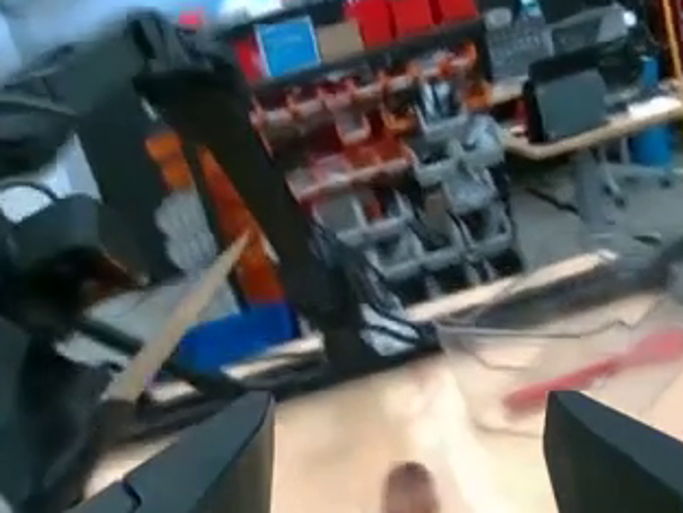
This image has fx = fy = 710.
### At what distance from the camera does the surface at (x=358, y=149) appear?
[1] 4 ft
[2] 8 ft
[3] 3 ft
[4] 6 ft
2

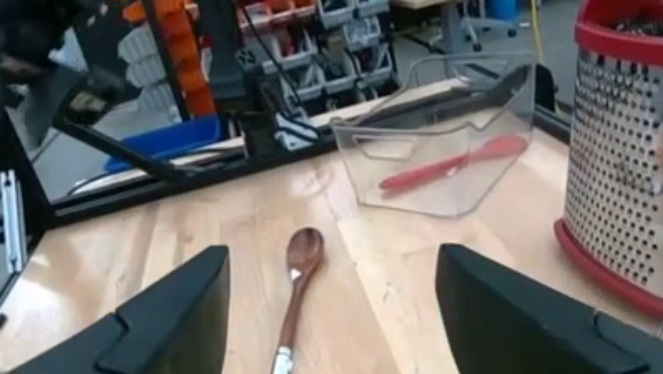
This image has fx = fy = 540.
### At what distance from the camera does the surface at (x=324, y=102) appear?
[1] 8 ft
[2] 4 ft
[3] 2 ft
1

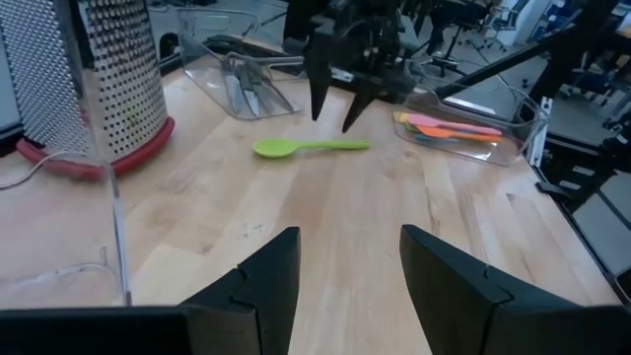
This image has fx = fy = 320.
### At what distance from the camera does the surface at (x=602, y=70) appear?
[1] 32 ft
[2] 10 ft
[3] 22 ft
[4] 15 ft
4

